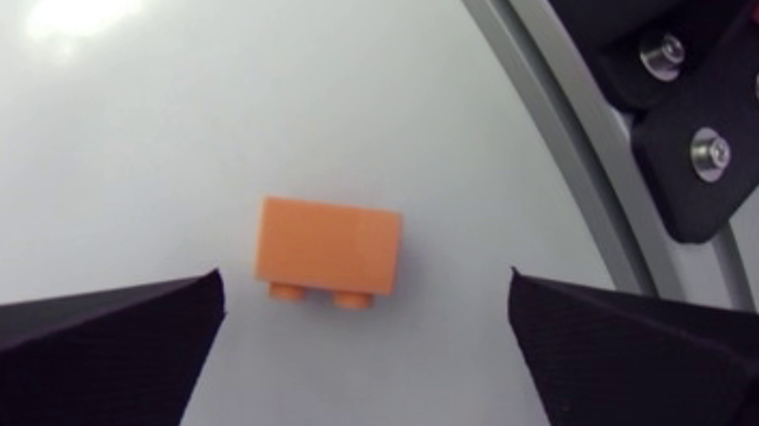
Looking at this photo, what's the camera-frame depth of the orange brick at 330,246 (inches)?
~4.2 inches.

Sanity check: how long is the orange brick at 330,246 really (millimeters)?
~31 millimeters.

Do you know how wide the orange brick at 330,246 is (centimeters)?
~1.9 centimeters.

